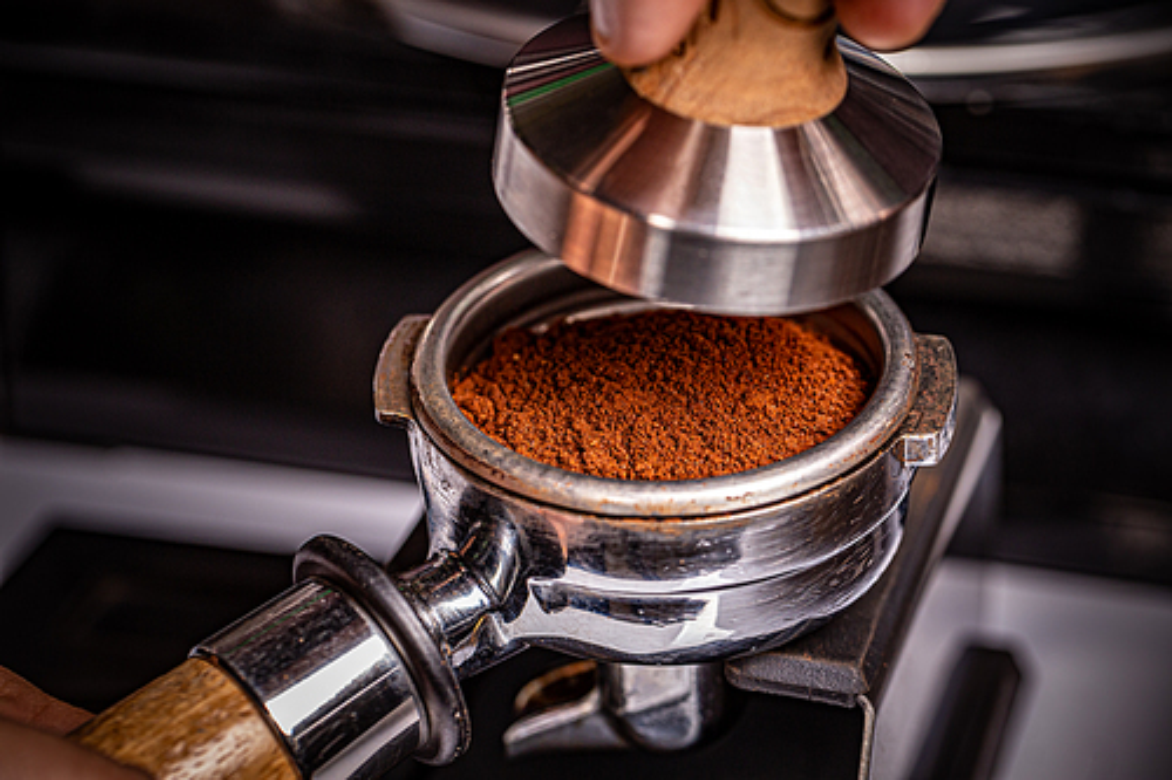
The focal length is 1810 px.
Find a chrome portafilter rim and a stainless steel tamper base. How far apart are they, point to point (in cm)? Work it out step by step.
Chrome portafilter rim: at (636, 500), depth ≈ 25.0 cm
Stainless steel tamper base: at (713, 186), depth ≈ 23.1 cm
Difference in the image plane ≈ 4.2 cm
Depth difference = 25.0 − 23.1 = 1.9 cm
Distance = √(difference in the image plane² + depth difference²) = √(4.2² + 1.9²) = 4.6 cm
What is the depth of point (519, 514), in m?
0.257
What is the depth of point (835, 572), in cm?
27.0
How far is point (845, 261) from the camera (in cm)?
23.4
